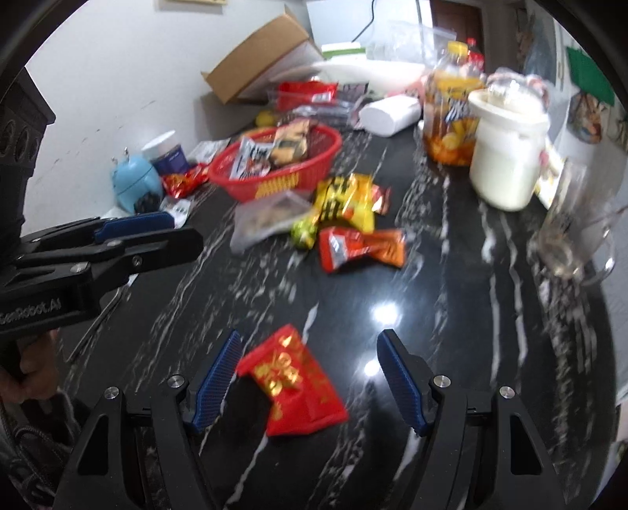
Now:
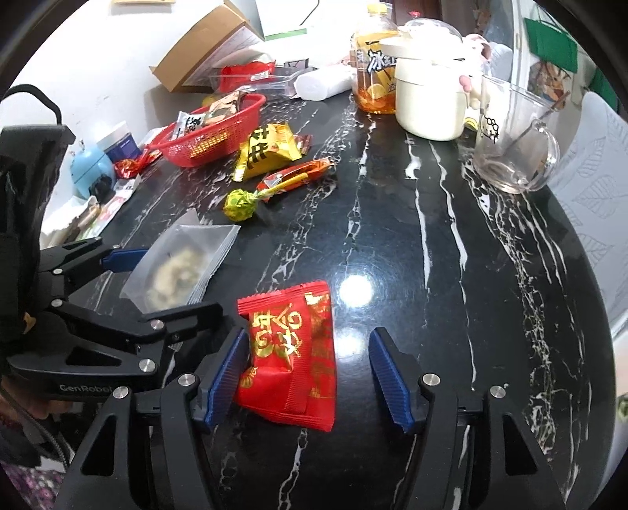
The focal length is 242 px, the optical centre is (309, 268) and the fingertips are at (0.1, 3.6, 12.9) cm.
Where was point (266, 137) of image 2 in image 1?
[346, 192]
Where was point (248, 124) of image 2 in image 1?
[321, 167]
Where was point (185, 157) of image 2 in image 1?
[249, 195]
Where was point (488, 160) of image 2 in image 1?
[549, 239]
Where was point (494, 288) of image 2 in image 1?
[538, 381]
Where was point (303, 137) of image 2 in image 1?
[383, 190]
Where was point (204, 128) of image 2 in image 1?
[274, 169]
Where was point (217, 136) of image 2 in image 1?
[288, 178]
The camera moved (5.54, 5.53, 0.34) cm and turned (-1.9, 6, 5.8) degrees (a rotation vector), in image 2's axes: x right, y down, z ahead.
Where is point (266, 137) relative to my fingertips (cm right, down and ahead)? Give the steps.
Same point in image 1: (346, 192)
Lens distortion: too large to triangulate
Depth: about 22.9 cm
Right of the camera: about -4.5 cm
Down from the camera: about -14.0 cm
Offset = (right, down, depth) - fingertips = (-4.5, -14.0, 22.9) - (0.1, 3.6, 12.9) = (-4.6, -17.6, 10.0) cm
Would closing now pinch that exact spot? no
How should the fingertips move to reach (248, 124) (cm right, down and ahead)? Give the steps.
Same point in image 1: (321, 167)
Lens distortion: too large to triangulate
Depth: about 26.2 cm
Right of the camera: about -7.7 cm
Down from the camera: about -18.3 cm
Offset = (right, down, depth) - fingertips = (-7.7, -18.3, 26.2) - (0.1, 3.6, 12.9) = (-7.8, -21.9, 13.3) cm
Would closing now pinch that exact spot? no
